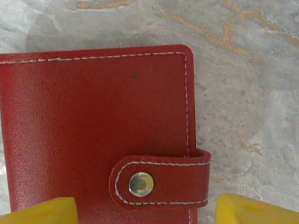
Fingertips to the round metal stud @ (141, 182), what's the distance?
About 0.7 inches.
